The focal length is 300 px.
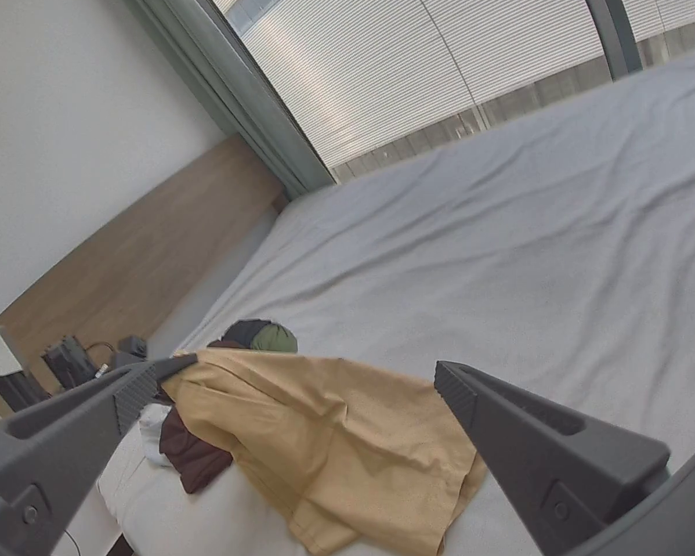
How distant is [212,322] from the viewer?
957 mm

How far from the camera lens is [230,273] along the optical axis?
1.20 m

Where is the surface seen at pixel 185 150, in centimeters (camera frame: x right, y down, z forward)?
(-73.7, -56.5, 115.4)

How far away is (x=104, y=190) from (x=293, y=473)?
1.10m

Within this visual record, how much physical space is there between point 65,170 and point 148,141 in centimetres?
38.7

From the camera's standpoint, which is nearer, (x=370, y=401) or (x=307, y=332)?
(x=370, y=401)

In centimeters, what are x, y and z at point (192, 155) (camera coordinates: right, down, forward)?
(-71.2, -55.3, 118.8)

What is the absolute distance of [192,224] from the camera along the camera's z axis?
3.563 feet

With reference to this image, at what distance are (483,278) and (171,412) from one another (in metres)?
0.69

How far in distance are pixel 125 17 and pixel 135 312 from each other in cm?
144.6

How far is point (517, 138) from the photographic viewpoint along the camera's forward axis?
2.729ft

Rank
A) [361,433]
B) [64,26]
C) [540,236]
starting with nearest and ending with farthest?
[361,433] → [540,236] → [64,26]

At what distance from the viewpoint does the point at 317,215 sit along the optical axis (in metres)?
1.22

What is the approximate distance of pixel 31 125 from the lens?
0.60 m

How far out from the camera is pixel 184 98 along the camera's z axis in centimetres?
115.6

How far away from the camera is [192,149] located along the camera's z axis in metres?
1.19

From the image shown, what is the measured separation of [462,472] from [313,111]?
1.43 m

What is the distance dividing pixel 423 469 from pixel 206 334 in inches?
30.58

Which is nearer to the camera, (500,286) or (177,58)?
(500,286)

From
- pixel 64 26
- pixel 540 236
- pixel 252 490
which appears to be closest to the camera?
pixel 252 490

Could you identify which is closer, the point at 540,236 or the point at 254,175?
the point at 540,236

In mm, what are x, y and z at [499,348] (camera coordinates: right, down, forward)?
(229, 111, 442)

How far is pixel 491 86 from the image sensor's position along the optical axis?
1.00 m
